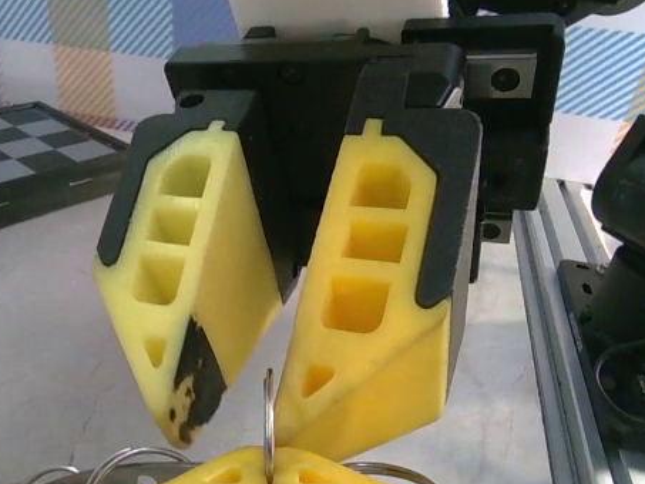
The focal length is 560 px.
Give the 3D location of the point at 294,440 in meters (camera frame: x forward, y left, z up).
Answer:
(0.090, 0.005, -0.032)

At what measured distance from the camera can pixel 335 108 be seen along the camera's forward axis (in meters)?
0.14

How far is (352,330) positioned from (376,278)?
0.01m

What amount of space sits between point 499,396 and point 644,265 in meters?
0.12

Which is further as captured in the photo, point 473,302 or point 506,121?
point 473,302

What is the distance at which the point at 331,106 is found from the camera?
135mm

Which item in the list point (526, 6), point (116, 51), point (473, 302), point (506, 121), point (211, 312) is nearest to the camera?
point (211, 312)

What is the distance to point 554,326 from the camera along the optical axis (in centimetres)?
41.1

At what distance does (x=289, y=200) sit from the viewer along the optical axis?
15.7 centimetres

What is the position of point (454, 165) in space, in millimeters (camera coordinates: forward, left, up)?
(105, -24, 14)

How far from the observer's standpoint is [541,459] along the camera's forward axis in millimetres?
304

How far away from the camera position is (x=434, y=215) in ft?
0.33

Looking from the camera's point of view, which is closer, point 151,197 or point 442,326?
point 442,326

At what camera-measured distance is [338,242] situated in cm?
10.2

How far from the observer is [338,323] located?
10.2 centimetres

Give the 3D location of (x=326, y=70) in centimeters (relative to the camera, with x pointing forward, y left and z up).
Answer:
(12.8, -0.1, 3.8)

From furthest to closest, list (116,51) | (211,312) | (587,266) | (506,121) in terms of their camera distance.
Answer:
(116,51)
(587,266)
(506,121)
(211,312)

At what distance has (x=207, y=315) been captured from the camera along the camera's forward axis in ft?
0.36

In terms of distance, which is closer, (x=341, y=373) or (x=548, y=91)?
(x=341, y=373)

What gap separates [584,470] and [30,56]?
78.7 cm

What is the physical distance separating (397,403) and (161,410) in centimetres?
4.2

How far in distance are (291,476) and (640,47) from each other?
2.139 ft

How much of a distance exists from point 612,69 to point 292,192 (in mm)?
573
